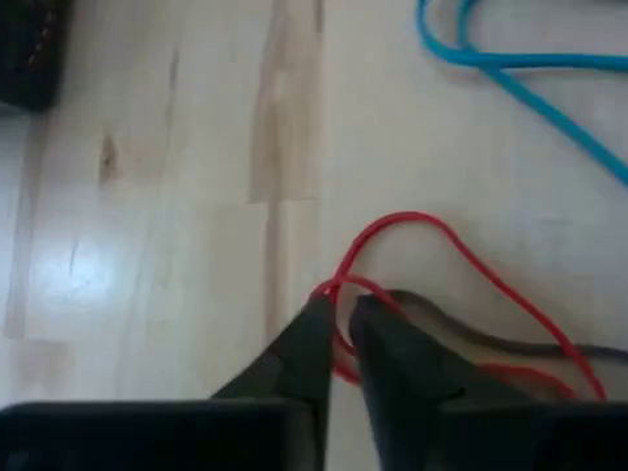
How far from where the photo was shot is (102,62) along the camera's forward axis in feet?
0.537

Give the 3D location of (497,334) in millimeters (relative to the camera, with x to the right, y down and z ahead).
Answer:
(43, 23, 101)

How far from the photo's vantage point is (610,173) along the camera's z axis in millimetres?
98

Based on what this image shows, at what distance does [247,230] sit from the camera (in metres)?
0.129

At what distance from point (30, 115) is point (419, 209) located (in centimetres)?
16.5

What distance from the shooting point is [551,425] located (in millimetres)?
35

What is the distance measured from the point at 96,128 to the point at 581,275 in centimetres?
16.5

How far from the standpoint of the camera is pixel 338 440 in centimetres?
11.0

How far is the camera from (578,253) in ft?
0.320

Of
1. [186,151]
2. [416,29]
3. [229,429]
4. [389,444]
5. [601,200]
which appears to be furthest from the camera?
[186,151]

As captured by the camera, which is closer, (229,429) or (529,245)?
(229,429)

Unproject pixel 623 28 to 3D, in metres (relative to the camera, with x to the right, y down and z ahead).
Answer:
(0.073, -0.049, 0.101)

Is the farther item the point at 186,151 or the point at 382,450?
the point at 186,151

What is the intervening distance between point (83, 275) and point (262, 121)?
0.086 meters

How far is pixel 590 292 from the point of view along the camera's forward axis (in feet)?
0.314

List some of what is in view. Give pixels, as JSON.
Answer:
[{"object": "red band", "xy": [458, 268]}]

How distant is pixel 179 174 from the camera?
14.2 centimetres

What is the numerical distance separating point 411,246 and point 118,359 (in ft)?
0.337
